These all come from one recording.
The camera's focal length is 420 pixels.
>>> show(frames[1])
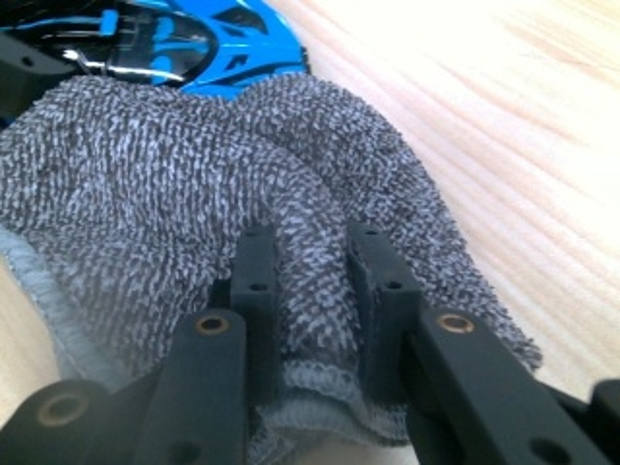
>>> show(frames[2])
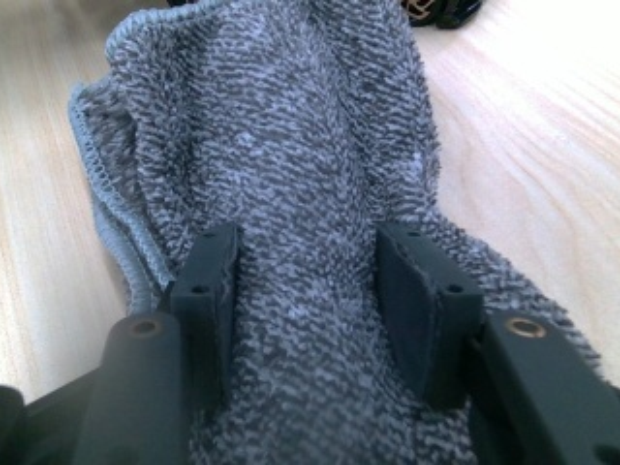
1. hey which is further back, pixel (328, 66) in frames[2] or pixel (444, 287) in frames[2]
Pixel (328, 66) in frames[2]
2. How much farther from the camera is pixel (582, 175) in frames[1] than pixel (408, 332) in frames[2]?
0.065 m
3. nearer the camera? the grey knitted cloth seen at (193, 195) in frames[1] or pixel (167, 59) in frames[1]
The grey knitted cloth seen at (193, 195) in frames[1]
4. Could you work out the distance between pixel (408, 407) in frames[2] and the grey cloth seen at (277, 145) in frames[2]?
0.064 m
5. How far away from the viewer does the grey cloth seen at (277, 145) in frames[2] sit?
0.103 m
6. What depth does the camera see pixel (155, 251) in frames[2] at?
0.101 m
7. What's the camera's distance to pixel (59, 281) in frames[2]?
0.122 m
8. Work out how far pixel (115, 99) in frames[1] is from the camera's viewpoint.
0.088 m
